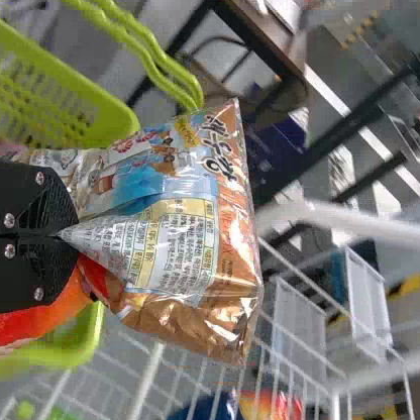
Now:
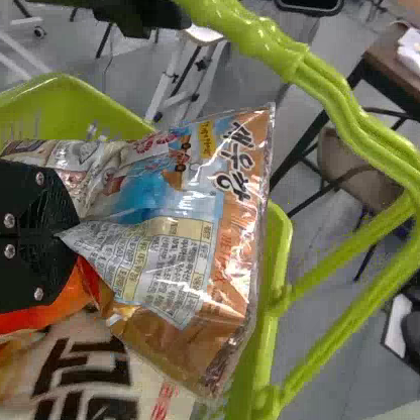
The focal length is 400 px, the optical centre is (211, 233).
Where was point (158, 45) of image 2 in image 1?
out of view
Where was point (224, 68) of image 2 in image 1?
out of view
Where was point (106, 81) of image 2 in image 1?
out of view
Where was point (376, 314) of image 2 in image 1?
hidden
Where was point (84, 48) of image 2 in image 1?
out of view
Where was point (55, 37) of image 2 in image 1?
out of view
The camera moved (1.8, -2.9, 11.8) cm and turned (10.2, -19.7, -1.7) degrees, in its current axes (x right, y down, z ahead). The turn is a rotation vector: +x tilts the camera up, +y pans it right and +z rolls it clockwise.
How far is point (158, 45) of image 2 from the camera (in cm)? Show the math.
Match in image 1: out of view, so can't triangulate
Depth: about 252.3 cm
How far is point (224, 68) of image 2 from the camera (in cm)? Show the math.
Match in image 1: out of view, so can't triangulate
Depth: about 125.3 cm
